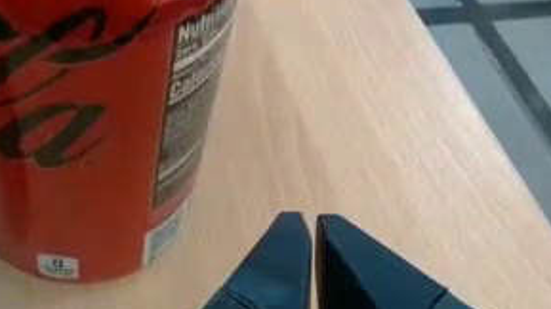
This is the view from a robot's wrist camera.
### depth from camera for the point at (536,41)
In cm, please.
I'd estimate 185.8 centimetres.

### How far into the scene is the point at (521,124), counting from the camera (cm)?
It's roughly 165.0 centimetres from the lens.

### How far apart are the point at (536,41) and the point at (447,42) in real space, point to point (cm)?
roughly 30.8 centimetres

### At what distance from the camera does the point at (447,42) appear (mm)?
Somewhere near 1770 millimetres.

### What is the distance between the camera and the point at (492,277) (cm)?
Roughly 21.4 centimetres from the viewpoint.

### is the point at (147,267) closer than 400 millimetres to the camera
yes

